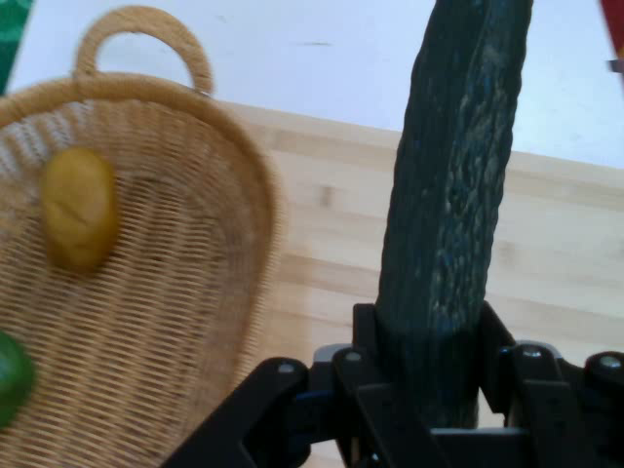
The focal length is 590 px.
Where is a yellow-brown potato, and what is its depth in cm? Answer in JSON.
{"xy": [78, 209], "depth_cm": 40.8}
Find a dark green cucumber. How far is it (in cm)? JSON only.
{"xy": [449, 195], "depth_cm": 15.2}
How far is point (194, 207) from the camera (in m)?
0.47
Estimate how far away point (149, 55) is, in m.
0.58
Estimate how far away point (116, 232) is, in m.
0.43
